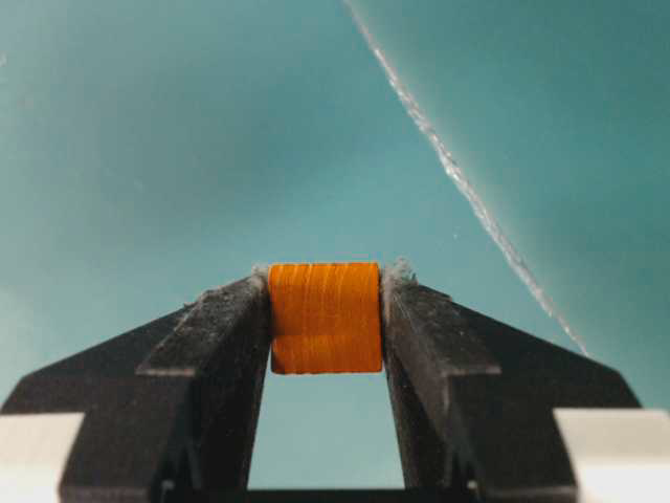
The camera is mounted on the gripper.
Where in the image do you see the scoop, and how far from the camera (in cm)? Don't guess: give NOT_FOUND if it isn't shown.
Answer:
NOT_FOUND
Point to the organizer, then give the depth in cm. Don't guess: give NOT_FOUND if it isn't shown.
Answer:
NOT_FOUND
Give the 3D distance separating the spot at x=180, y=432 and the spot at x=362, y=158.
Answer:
approx 22.9 centimetres
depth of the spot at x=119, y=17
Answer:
Its depth is about 30.2 centimetres.
